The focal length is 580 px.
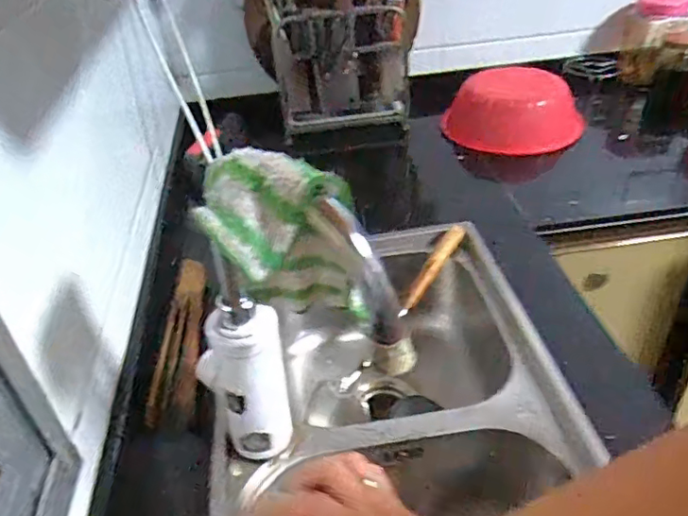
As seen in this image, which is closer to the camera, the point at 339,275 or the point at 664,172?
the point at 339,275

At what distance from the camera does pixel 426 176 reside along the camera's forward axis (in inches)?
52.40

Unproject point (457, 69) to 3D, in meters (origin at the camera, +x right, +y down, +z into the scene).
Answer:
(0.256, -0.424, 1.305)

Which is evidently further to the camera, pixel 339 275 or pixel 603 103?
pixel 603 103

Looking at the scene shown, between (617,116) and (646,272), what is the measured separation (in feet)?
1.509

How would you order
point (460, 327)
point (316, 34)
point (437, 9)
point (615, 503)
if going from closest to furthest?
point (615, 503), point (460, 327), point (316, 34), point (437, 9)

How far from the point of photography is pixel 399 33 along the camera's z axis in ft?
3.776

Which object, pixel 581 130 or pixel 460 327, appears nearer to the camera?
pixel 460 327

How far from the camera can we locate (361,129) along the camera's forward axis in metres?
1.220

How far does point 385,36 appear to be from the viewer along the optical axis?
3.687ft

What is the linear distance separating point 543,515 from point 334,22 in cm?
93.1

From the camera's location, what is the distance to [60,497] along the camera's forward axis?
47.2 cm

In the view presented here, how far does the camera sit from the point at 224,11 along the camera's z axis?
1.113m

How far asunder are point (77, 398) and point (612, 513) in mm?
447

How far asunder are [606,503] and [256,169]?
1.031 feet

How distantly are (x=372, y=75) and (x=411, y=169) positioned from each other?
244 mm

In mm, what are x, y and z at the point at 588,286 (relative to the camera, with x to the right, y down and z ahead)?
(428, 50, 1018)

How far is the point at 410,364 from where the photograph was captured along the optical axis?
376 mm

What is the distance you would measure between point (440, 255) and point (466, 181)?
1.742ft

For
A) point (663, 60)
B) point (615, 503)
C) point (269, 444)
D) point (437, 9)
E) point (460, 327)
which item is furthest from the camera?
point (437, 9)

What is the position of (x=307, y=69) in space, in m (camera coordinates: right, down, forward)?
(-0.071, -0.367, 1.127)

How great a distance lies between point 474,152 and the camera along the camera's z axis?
1099 mm

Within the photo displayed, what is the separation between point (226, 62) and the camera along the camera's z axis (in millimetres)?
1210
